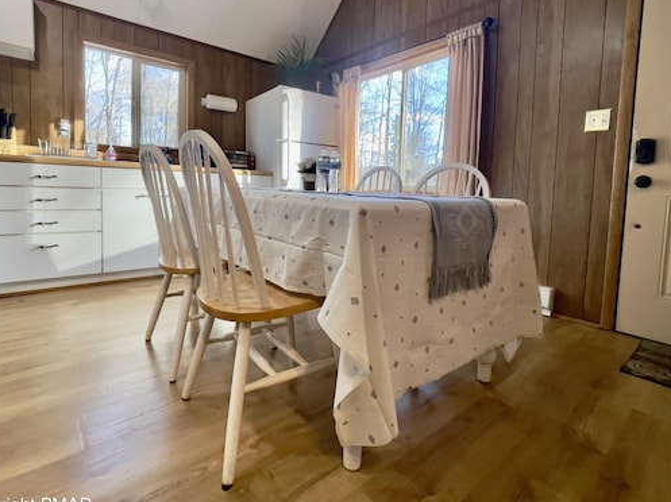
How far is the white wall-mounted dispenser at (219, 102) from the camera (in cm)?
338.4
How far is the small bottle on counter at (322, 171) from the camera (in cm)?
152.5
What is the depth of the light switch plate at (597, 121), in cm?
192.2
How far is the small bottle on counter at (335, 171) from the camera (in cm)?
160.4
